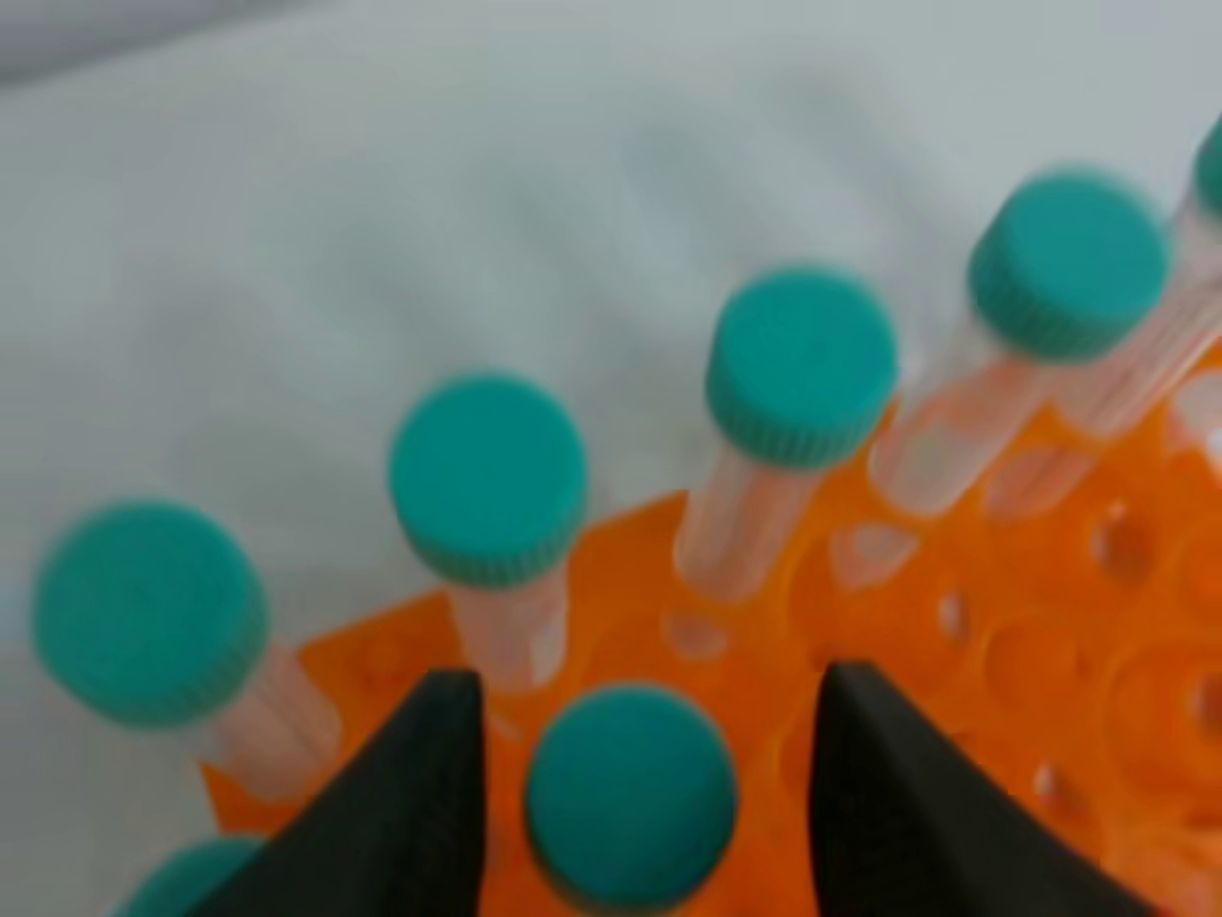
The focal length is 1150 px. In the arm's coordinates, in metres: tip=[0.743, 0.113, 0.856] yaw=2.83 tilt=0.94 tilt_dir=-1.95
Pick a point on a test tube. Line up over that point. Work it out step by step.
Test tube: pixel (1066, 268)
Where the gripper would land: (653, 747)
Offset right in the picture ≈ 0.055 m
Offset up in the picture ≈ 0.062 m
Picture right, in the arm's axes = (cos(yaw), sin(yaw)) = (cos(2.83), sin(2.83)) = (-0.952, 0.307)
Picture up, in the arm's axes = (-sin(yaw), cos(yaw)) = (-0.307, -0.952)
Move = offset right × picture right + offset up × picture up = 0.055 × (-0.952, 0.307) + 0.062 × (-0.307, -0.952) = (-0.071, -0.042) m
Goal = tip + move = (0.743, 0.113) + (-0.071, -0.042) = (0.672, 0.071) m
Distance to move = √((-0.071)² + (-0.042)²) = 0.082 m
Lined up before moving (within 0.02 m)? 0.082 ≥ 0.02, so no
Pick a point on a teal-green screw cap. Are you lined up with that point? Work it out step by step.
Teal-green screw cap: pixel (489, 476)
Where the gripper would land: (653, 747)
Offset right in the picture ≈ -0.019 m
Offset up in the picture ≈ 0.033 m
Picture right, in the arm's axes = (cos(yaw), sin(yaw)) = (cos(2.83), sin(2.83)) = (-0.952, 0.307)
Picture up, in the arm's axes = (-sin(yaw), cos(yaw)) = (-0.307, -0.952)
Move = offset right × picture right + offset up × picture up = -0.019 × (-0.952, 0.307) + 0.033 × (-0.307, -0.952) = (0.008, -0.037) m
Goal = tip + move = (0.743, 0.113) + (0.008, -0.037) = (0.751, 0.076) m
Distance to move = √(0.008² + (-0.037)²) = 0.038 m
Lined up (within 0.02 m)? 0.038 ≥ 0.02, so no
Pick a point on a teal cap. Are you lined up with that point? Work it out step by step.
Teal cap: pixel (149, 610)
Where the gripper would land: (653, 747)
Offset right in the picture ≈ -0.053 m
Offset up in the picture ≈ 0.014 m
Picture right, in the arm's axes = (cos(yaw), sin(yaw)) = (cos(2.83), sin(2.83)) = (-0.952, 0.307)
Picture up, in the arm's axes = (-sin(yaw), cos(yaw)) = (-0.307, -0.952)
Move = offset right × picture right + offset up × picture up = -0.053 × (-0.952, 0.307) + 0.014 × (-0.307, -0.952) = (0.046, -0.030) m
Goal = tip + move = (0.743, 0.113) + (0.046, -0.030) = (0.789, 0.083) m
Distance to move = √(0.046² + (-0.030)²) = 0.055 m
Lined up (within 0.02 m)? 0.055 ≥ 0.02, so no
